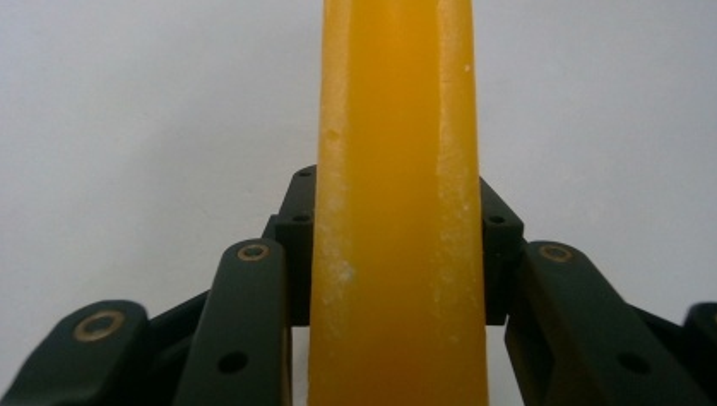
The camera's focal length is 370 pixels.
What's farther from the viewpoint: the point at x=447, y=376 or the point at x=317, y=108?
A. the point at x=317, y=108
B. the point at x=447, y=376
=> A
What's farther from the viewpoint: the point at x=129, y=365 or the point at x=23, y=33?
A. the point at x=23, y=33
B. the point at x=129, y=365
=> A
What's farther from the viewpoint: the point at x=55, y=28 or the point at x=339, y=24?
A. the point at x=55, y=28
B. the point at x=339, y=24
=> A
